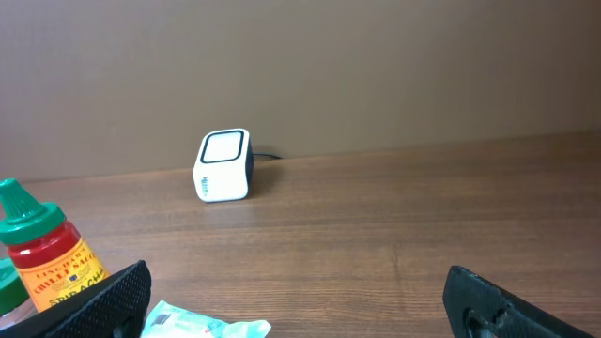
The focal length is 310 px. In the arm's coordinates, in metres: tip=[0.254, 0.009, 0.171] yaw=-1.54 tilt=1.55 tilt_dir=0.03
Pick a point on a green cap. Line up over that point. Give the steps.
Green cap: pixel (34, 219)
Spot straight below the gripper: below the picture
Error right in the picture ≈ -0.205 m
Error up in the picture ≈ 0.116 m
Picture right, in the arm's axes = (cos(yaw), sin(yaw)) = (cos(-1.54), sin(-1.54)) = (0.031, -1.000)
Picture up, in the arm's axes = (-sin(yaw), cos(yaw)) = (1.000, 0.031)
Move = error right × picture right + error up × picture up = -0.205 × (0.031, -1.000) + 0.116 × (1.000, 0.031) = (0.110, 0.209) m
Target = tip + move = (0.254, 0.009) + (0.110, 0.209) = (0.364, 0.218) m
Length of the move = √(0.110² + 0.209²) = 0.236 m
Lined up before moving (within 0.02 m)? 0.236 ≥ 0.02, so no
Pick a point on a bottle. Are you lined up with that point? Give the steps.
Bottle: pixel (59, 267)
Spot straight below the gripper: below the picture
Error right in the picture ≈ -0.197 m
Error up in the picture ≈ 0.108 m
Picture right, in the arm's axes = (cos(yaw), sin(yaw)) = (cos(-1.54), sin(-1.54)) = (0.031, -1.000)
Picture up, in the arm's axes = (-sin(yaw), cos(yaw)) = (1.000, 0.031)
Move = error right × picture right + error up × picture up = -0.197 × (0.031, -1.000) + 0.108 × (1.000, 0.031) = (0.102, 0.200) m
Target = tip + move = (0.254, 0.009) + (0.102, 0.200) = (0.356, 0.209) m
Length of the move = √(0.102² + 0.200²) = 0.225 m
Lined up (within 0.02 m)? 0.225 ≥ 0.02, so no
